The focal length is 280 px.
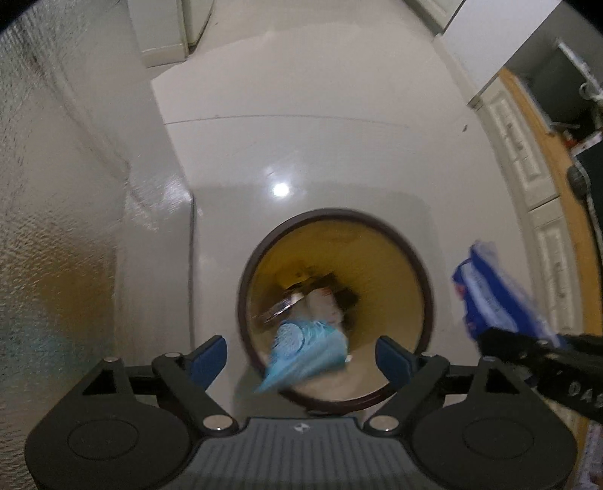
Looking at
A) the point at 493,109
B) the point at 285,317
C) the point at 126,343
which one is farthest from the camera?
the point at 493,109

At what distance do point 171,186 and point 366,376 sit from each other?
1.330 ft

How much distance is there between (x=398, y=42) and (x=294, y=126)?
782 millimetres

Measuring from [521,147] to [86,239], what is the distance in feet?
3.52

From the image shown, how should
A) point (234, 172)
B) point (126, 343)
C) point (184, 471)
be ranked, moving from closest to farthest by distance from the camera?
point (184, 471) → point (126, 343) → point (234, 172)

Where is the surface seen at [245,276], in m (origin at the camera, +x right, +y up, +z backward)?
(-0.061, -0.001, -0.307)

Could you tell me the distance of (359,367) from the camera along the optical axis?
1.405 ft

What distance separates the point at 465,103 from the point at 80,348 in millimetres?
1266

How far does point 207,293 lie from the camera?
0.55 metres

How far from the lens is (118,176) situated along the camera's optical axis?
7.50 inches

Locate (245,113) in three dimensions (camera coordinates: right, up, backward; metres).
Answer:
(-0.146, 0.425, -0.640)

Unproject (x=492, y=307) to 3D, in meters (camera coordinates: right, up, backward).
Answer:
(0.122, -0.021, -0.148)

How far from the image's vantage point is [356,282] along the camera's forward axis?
0.51 meters

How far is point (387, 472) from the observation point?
0.04 meters

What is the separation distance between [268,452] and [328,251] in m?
0.41

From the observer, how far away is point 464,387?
0.09 meters

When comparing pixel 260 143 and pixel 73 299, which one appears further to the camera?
pixel 260 143

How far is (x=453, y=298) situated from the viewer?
632mm

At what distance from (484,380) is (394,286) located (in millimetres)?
339

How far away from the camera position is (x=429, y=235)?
653mm

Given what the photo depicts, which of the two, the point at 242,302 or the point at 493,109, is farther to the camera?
the point at 493,109

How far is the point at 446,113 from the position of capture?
0.77 m

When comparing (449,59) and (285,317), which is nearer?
(285,317)
